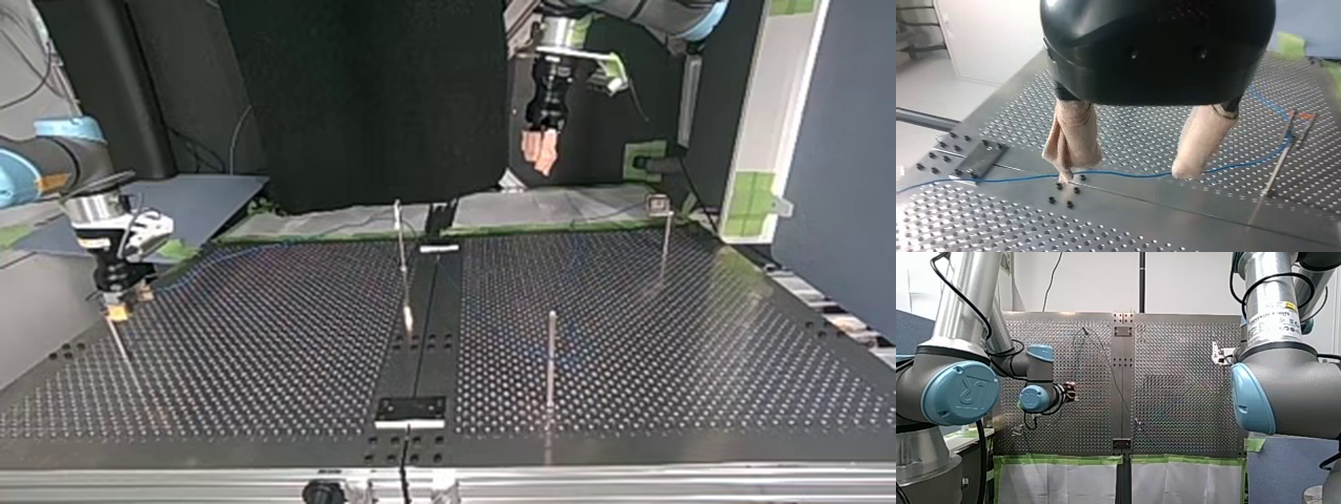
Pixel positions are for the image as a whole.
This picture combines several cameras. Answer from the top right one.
[request] Given the table located at [1158, 130] and the spot at pixel [913, 173], return the one farther from the camera.
[reply] The table located at [1158, 130]
[request] Is the spot at pixel [1306, 214] nearer the camera than the spot at pixel [1300, 25] is? Yes or no?
[reply] Yes
[request] Of the spot at pixel [1238, 184] and the spot at pixel [1103, 126], which lies nearer to the camera?
[reply] The spot at pixel [1238, 184]
[request] Would you say the spot at pixel [1168, 127] lies more than 0.87 m from where the camera is? Yes or no?
[reply] No
[request] Estimate how far from the lens the spot at pixel [916, 219] is. I need it in metres.
[reply] Roughly 0.465 m
